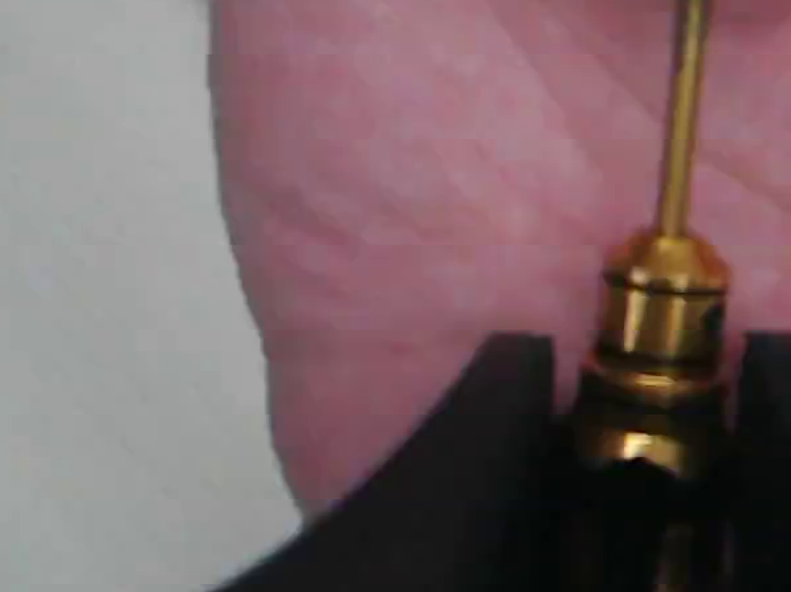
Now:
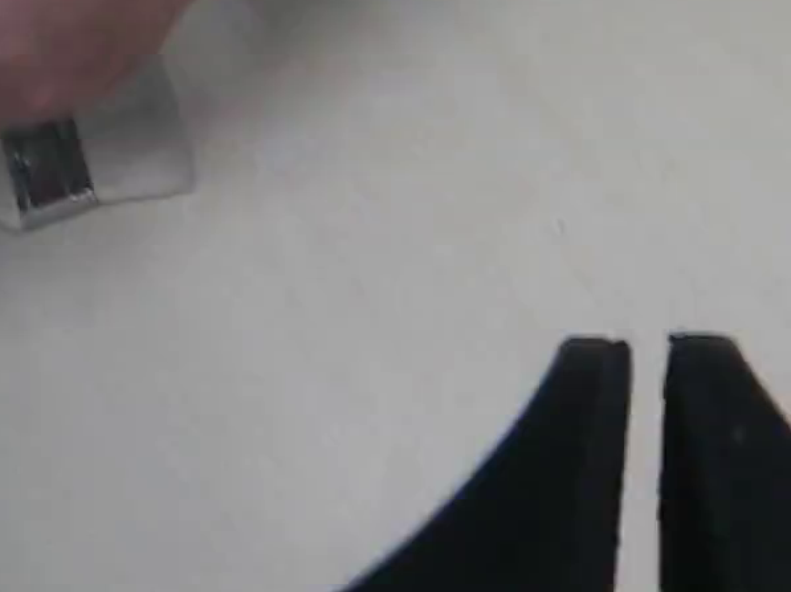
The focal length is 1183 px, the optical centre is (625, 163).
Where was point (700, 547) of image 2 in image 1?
on the gripper
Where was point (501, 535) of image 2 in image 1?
on the gripper
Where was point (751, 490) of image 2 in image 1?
on the gripper
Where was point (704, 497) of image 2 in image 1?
on the gripper
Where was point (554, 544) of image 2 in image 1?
on the gripper
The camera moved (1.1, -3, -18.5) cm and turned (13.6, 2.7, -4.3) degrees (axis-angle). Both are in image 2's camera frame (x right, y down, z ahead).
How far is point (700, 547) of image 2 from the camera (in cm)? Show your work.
Match in image 1: it moves with the camera, so can't triangulate
Estimated depth ~ 8.5 cm
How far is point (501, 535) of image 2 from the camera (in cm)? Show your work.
Match in image 1: it moves with the camera, so can't triangulate
Estimated depth ~ 7.8 cm
